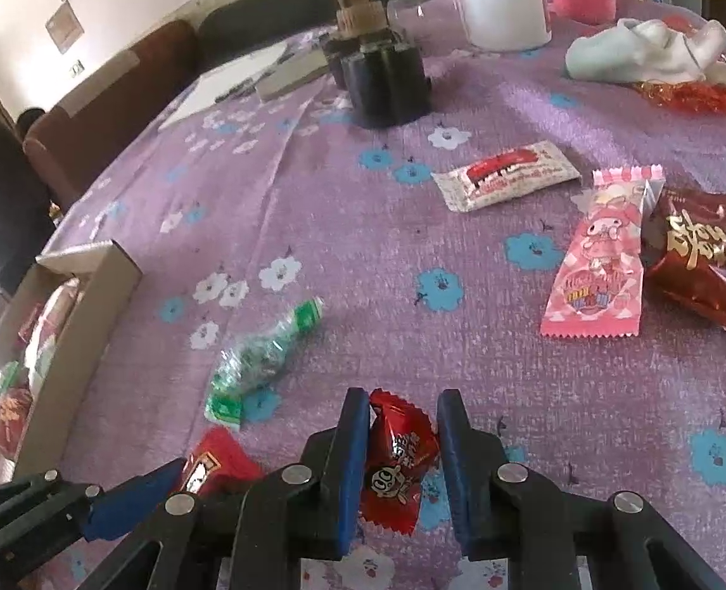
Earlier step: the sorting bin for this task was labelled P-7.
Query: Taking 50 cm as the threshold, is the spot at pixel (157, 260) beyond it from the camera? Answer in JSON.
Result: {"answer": false}
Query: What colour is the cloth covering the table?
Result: The cloth is purple, with blue and white flowers on it.
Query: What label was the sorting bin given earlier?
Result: The sorting bin was labelled P-7.
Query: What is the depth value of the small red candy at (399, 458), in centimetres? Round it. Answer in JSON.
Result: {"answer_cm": 10}
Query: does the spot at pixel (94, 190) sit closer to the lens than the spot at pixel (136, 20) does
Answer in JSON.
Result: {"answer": true}
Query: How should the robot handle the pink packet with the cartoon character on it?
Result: It should grip the packet gently so that the wrapper doesn't tear and the contents aren't crushed.
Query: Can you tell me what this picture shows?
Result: A dark gripper is closing around a small red-wrapped candy on a flowery tablecloth, with other wrapped sweets, an open box and various items around it.
